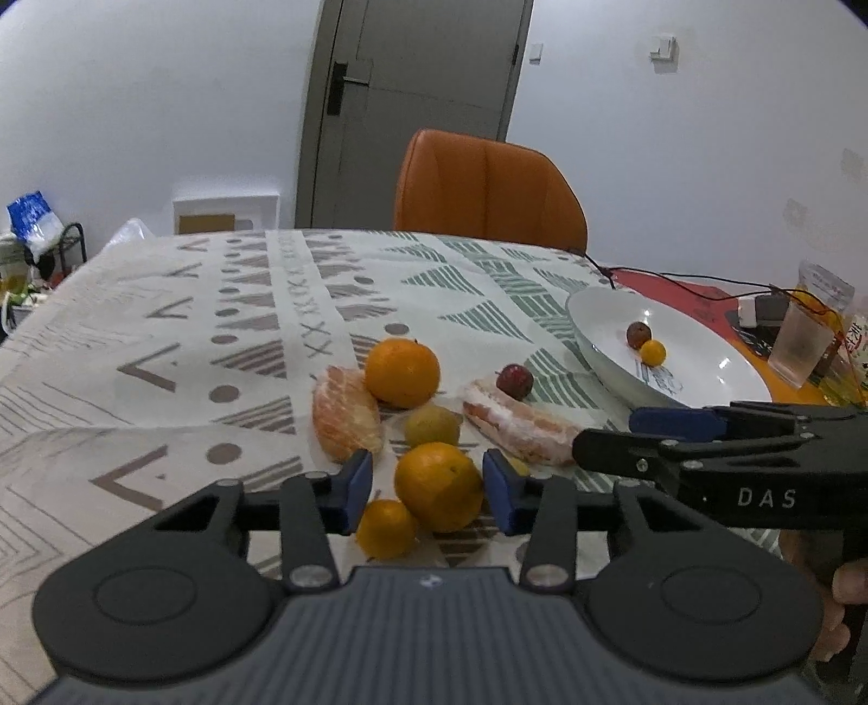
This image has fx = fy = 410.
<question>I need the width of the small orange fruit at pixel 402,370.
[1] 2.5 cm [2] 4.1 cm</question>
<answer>2</answer>
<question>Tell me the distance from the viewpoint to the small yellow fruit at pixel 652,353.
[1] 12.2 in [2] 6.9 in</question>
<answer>1</answer>
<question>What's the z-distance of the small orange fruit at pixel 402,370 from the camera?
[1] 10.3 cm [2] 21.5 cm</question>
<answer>2</answer>
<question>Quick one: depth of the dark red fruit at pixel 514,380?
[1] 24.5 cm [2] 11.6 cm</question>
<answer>1</answer>
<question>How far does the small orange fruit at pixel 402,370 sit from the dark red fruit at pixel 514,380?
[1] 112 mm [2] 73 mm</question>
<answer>2</answer>
